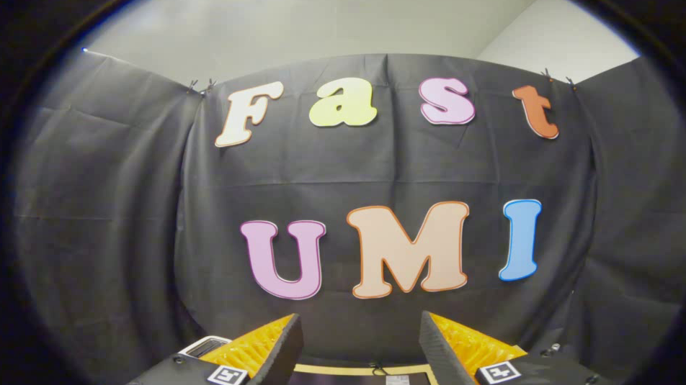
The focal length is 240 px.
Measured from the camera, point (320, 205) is 70 centimeters away.
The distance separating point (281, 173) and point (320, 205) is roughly 19 centimeters.
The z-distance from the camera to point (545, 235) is 56 centimeters.
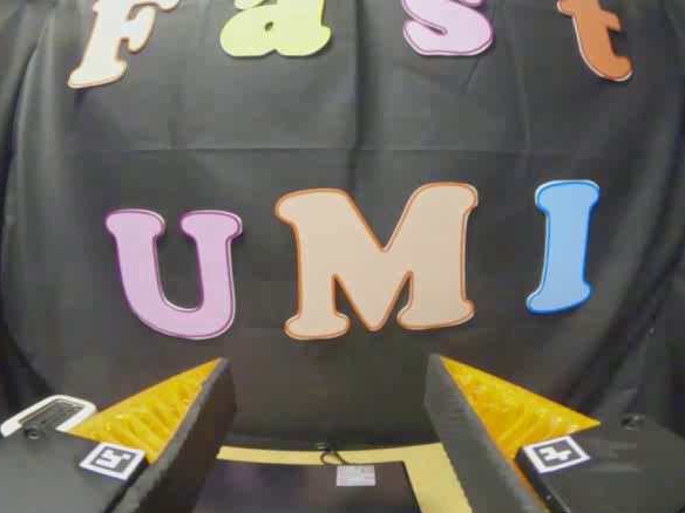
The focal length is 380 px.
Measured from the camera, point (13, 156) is 65 centimeters away.
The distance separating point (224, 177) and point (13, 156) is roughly 61 centimeters.
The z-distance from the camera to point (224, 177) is 66 centimeters.
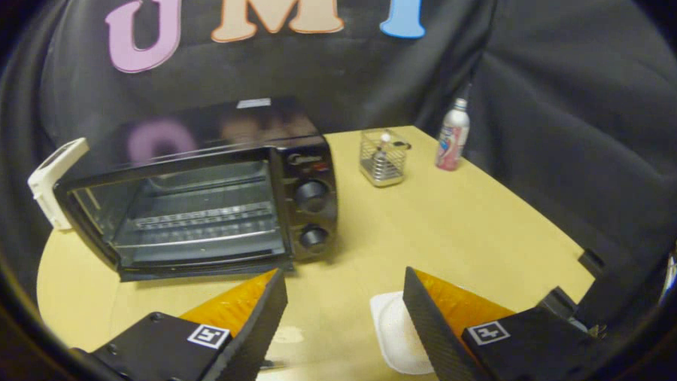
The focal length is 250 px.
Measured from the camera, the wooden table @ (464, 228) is 39 centimeters away.
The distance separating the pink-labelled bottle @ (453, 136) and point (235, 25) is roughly 63 centimeters.
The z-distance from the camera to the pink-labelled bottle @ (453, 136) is 50 centimeters.
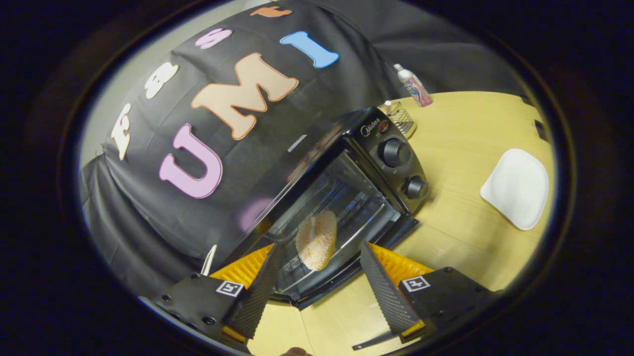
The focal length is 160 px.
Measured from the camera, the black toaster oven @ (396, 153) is 15 centimeters away.
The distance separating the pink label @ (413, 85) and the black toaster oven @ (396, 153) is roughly 44 centimeters.
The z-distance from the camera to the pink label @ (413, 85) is 36 centimeters.
